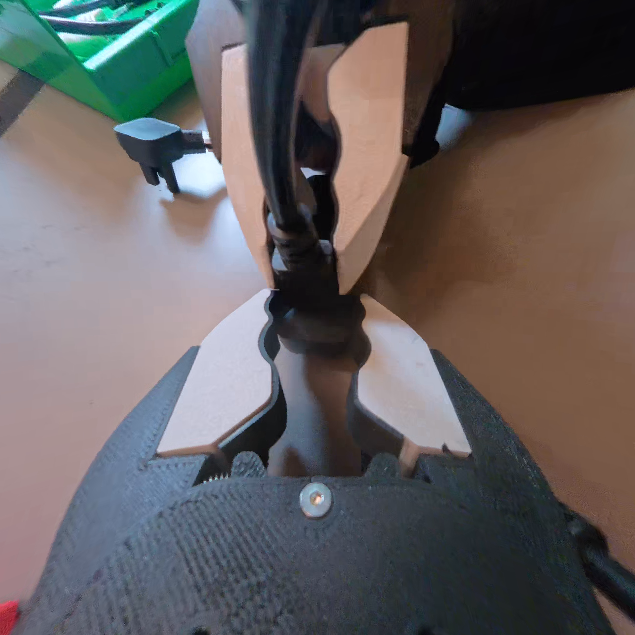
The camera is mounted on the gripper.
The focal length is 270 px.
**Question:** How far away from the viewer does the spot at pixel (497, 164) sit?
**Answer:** 19.8 cm

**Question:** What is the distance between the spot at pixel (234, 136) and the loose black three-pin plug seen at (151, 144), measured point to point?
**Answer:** 11.1 cm

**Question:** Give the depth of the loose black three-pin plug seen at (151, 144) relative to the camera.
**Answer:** 17.5 cm

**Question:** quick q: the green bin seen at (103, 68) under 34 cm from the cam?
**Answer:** yes

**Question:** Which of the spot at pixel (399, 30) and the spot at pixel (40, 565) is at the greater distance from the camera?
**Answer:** the spot at pixel (40, 565)

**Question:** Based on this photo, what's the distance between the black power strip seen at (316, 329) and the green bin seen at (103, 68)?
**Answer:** 25.6 cm

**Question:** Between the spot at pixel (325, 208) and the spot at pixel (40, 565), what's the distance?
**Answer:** 24.2 cm

